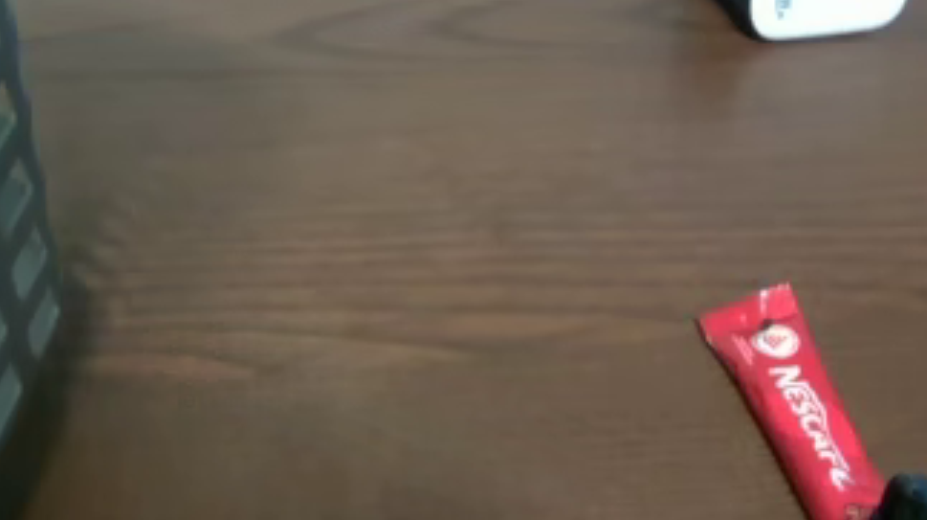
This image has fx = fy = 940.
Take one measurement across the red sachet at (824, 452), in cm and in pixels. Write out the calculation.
Physical size ≈ 2.3 cm
Endpoints: (787, 471), (857, 437)
Apparent size = √((857 - 787)² + (471 - 437)²) = 78 px
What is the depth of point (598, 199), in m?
0.395
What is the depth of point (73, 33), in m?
0.534
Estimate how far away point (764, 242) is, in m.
0.369
